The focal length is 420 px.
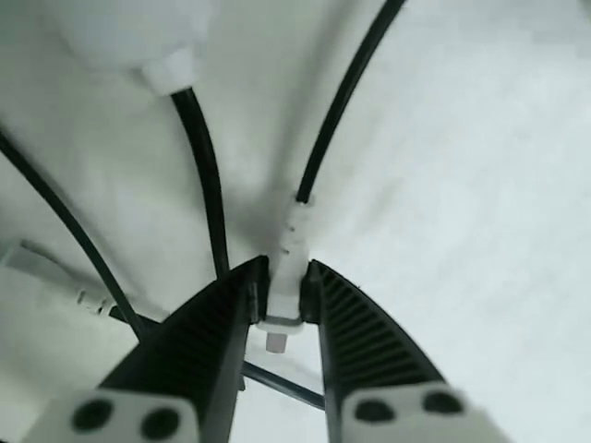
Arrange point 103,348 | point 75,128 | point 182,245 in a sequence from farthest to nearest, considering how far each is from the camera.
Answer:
point 103,348
point 182,245
point 75,128

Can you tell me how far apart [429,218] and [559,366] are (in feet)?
0.277

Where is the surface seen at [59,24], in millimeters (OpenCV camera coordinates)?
(-43, -35, 78)

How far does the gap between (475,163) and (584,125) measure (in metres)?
0.026

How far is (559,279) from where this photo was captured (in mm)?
128

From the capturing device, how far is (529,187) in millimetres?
111

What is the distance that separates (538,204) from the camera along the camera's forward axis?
0.114 metres

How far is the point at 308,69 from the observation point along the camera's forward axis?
98 mm

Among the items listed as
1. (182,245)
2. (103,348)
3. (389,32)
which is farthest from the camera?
(103,348)

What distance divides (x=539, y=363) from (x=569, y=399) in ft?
0.092

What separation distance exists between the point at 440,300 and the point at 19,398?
0.196 metres

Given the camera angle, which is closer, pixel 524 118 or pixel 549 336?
pixel 524 118

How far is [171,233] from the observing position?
0.131 metres

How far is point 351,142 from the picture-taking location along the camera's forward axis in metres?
0.108

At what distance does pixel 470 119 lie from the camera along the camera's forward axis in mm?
102

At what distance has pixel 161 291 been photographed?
147mm

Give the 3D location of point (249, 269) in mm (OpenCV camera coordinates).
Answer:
(-12, 15, 121)

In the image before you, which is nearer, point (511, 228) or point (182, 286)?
point (511, 228)

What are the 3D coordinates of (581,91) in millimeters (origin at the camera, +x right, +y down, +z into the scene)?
(66, -28, 96)

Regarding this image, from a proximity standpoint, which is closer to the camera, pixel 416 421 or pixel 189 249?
pixel 416 421

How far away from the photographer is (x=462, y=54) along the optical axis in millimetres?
93

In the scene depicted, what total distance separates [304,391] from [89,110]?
0.409 feet

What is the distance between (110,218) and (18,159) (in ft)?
0.094
